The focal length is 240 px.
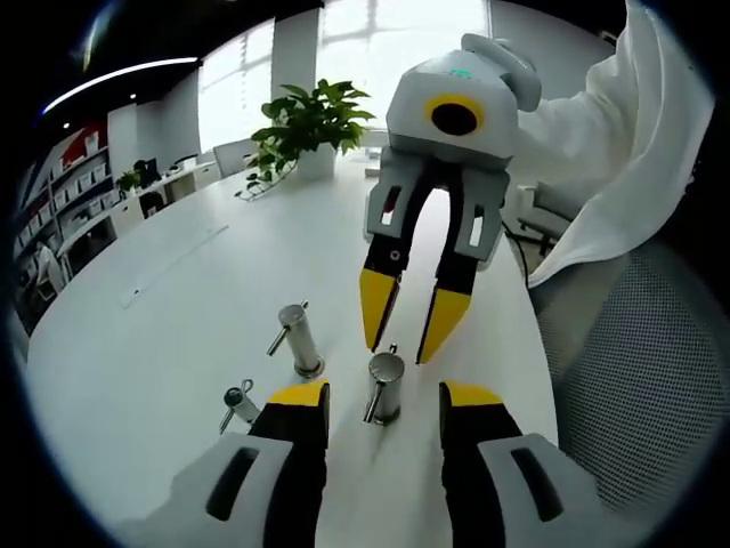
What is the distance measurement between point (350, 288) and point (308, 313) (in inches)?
2.41

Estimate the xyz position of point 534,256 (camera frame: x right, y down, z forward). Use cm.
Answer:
(133.7, -19.2, 178.4)

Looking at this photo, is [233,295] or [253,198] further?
[253,198]

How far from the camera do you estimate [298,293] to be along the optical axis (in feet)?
0.898

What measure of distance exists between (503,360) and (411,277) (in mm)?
153

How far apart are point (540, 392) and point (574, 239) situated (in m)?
0.188

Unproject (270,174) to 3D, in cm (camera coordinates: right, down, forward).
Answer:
(-30.6, -29.2, 58.2)

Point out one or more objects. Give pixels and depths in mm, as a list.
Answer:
- potted plant (309, 120): 634 mm

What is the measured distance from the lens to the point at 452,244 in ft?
0.444

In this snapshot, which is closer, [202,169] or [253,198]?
[253,198]

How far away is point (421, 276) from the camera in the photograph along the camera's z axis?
307mm

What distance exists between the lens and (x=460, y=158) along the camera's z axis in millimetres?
130

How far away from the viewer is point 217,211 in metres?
0.538

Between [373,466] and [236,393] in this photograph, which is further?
[373,466]

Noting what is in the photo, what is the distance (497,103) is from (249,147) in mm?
1816

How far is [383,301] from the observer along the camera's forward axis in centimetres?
13.9

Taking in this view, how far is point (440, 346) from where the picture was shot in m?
0.217

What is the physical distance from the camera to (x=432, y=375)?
0.191 meters
